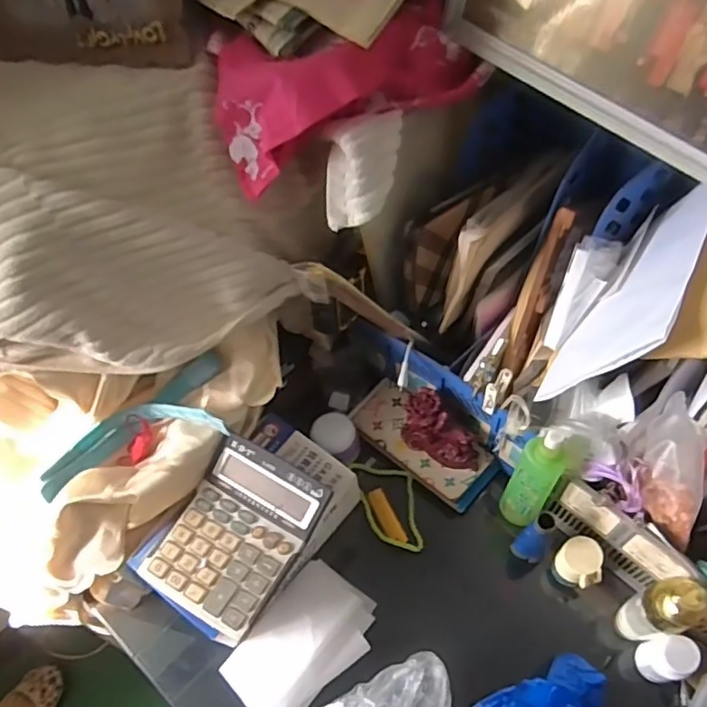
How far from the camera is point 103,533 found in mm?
619

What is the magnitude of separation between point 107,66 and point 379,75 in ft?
0.77

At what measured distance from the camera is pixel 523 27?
546 mm

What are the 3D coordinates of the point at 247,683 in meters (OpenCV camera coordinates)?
(-0.112, 0.348, 0.591)

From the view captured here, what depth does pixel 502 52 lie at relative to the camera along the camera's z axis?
0.56 m

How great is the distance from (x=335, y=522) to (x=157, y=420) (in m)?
0.23

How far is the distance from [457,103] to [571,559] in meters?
0.46

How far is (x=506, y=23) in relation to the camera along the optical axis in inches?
21.76

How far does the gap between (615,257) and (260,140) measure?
338mm

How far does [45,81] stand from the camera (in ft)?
1.94

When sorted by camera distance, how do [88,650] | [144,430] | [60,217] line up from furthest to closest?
[88,650] → [144,430] → [60,217]

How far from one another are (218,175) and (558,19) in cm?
30.9

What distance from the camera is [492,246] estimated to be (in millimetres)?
601

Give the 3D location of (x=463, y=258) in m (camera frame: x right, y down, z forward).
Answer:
(0.106, -0.084, 0.586)

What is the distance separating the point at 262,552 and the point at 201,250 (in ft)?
0.96

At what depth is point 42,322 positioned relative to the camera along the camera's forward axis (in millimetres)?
549

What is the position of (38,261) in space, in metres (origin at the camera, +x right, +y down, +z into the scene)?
(-0.253, -0.067, 0.533)

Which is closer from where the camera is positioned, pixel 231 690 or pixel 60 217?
pixel 60 217

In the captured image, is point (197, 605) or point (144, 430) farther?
point (144, 430)

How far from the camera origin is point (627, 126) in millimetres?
511

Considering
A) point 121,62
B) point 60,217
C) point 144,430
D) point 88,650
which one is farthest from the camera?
point 88,650

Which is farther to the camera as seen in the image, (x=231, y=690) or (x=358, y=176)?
(x=231, y=690)

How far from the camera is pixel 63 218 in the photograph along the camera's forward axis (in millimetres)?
534
